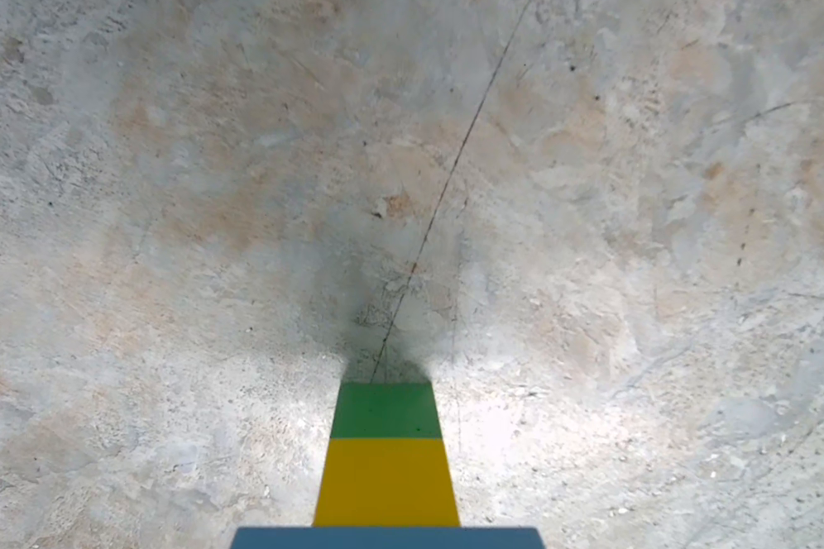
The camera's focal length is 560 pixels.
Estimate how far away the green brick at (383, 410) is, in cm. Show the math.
Physical span ≈ 3.1 cm
Opposite edges: (334, 410), (436, 410)
Span in pixels = 436 − 334 = 102 px
Distance from the camera = focal length × physical span ÷ span in pixels = 560 × 3.1 ÷ 102 = 17.0 cm
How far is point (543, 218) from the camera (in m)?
0.171
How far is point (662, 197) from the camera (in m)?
0.167
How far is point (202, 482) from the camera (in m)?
0.205
